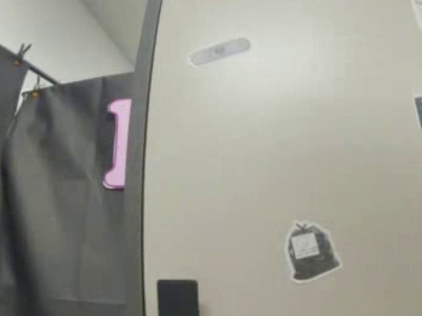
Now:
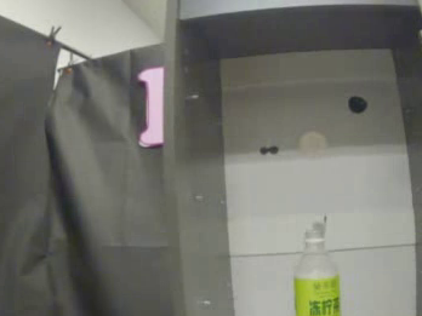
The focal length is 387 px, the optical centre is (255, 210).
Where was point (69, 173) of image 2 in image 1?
[23, 210]
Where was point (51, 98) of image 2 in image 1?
[11, 125]
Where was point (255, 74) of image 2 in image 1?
hidden
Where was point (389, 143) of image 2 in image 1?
hidden
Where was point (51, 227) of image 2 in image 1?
out of view
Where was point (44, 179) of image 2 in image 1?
out of view
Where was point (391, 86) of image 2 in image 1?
hidden
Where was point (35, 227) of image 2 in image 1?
out of view
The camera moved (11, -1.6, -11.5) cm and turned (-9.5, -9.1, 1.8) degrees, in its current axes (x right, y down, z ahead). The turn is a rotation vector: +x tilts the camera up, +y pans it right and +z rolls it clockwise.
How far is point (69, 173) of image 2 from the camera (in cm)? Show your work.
Match in image 1: (23, 210)
Lens distortion: too large to triangulate
Depth ≈ 126.2 cm
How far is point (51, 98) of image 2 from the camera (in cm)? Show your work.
Match in image 1: (11, 125)
Lens distortion: too large to triangulate
Depth ≈ 137.0 cm
